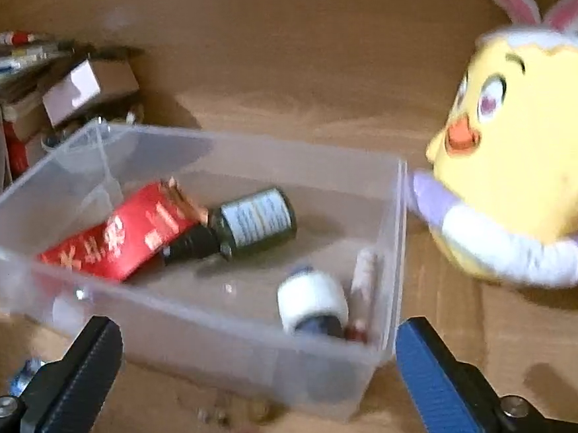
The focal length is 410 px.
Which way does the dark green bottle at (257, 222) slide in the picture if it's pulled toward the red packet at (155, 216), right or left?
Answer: left
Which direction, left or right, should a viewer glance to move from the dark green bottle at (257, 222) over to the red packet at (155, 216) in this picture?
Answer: left
